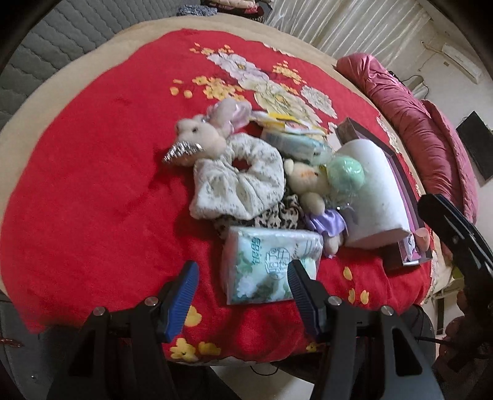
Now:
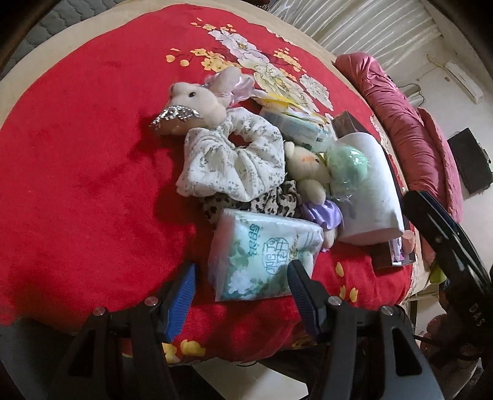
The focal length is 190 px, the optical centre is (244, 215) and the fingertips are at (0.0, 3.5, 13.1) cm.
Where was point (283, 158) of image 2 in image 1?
[281, 176]
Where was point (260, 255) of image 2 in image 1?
[263, 263]
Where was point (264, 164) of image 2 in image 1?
[262, 185]
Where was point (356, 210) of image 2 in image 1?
[359, 216]
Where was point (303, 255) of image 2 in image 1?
[305, 261]
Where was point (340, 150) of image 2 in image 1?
[335, 162]
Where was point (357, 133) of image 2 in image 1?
[355, 141]
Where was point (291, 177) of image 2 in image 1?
[292, 191]
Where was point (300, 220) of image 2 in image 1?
[299, 230]
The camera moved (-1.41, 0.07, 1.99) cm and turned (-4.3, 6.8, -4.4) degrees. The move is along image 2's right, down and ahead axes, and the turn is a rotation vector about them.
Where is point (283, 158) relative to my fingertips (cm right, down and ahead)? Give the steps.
Match in image 1: (281, 176)
Lens distortion: small
Without the rotation = (281, 176) rotated by (4.3, -6.8, 4.4) degrees = (262, 164)
Shift in x = 262 - 283 = -21 px
Pixels from centre = 262 - 244 = 18 px
Depth = (focal length * move right - pixels from centre * move ahead) / shift = (190 * (-1.41) - 18 * 1.99) / (-21) = (-267.9 - 35.82) / (-21) = -303.72 / (-21) = 14.5 cm
Right of the camera ≈ 3.1 cm
Down from the camera ≈ -4.6 cm
From the fingertips = (right, down, depth) - fingertips = (3.1, -4.6, 14.5) - (0.0, 3.5, 13.1) = (3.1, -8.1, 1.4) cm
Is that point where the fingertips would close? no
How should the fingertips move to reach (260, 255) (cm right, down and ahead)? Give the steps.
Match in image 1: (263, 263)
Lens distortion: small
Without the rotation = (263, 263) rotated by (4.3, -6.8, 4.4) degrees = (237, 248)
Shift in x = 237 - 260 = -23 px
Pixels from centre = 237 - 244 = -7 px
Depth = (focal length * move right - pixels from centre * move ahead) / shift = (190 * (-1.41) - (-7) * 1.99) / (-23) = (-267.9 - (-13.93)) / (-23) = -253.97 / (-23) = 11.0 cm
Right of the camera = (x - centre x) * depth / focal length = (260 - 244) * 11.0 / 190 = 0.9 cm
Down from the camera = (y - centre y) * depth / focal length = (255 - 215) * 11.0 / 190 = 2.3 cm
From the fingertips = (right, down, depth) - fingertips = (0.9, 2.3, 11.0) - (0.0, 3.5, 13.1) = (0.9, -1.2, -2.1) cm
Is that point where the fingertips would close? maybe
